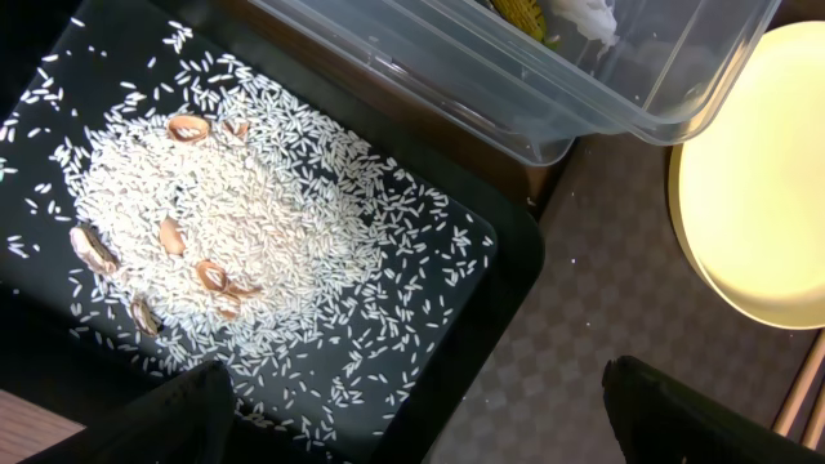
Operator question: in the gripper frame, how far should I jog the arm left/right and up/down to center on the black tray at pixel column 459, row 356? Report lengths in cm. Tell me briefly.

The gripper should go 2.5 cm right and 9.3 cm down.

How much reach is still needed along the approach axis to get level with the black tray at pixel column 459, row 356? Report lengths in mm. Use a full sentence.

The gripper's remaining advance to be level with the black tray at pixel column 459, row 356 is 110 mm.

